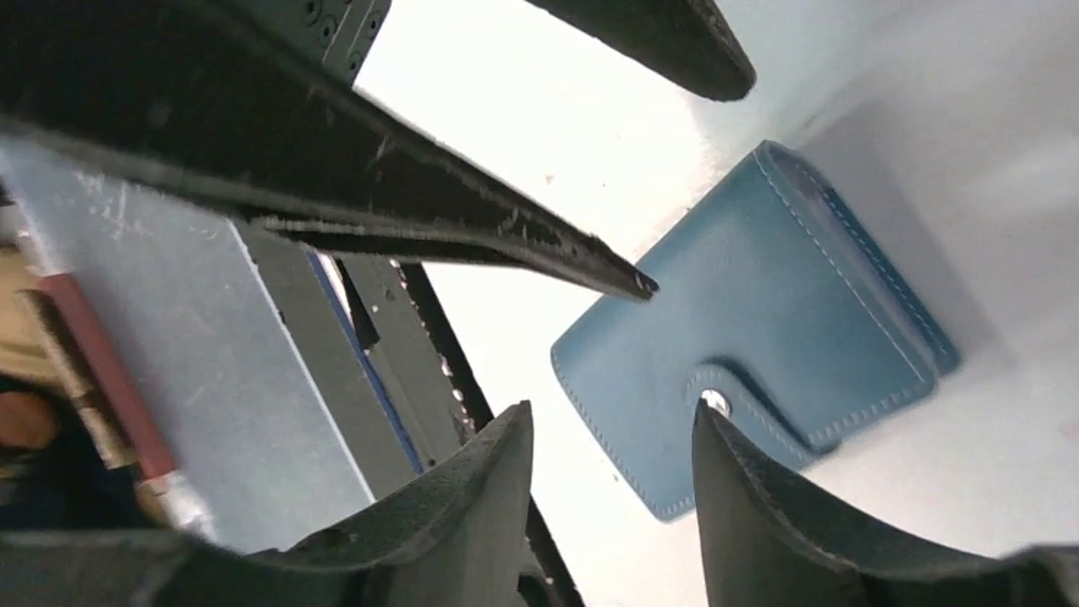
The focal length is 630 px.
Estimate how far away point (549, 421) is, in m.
0.263
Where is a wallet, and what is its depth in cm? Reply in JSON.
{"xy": [785, 331], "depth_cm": 16.1}
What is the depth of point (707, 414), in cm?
13.4
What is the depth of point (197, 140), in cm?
7.2
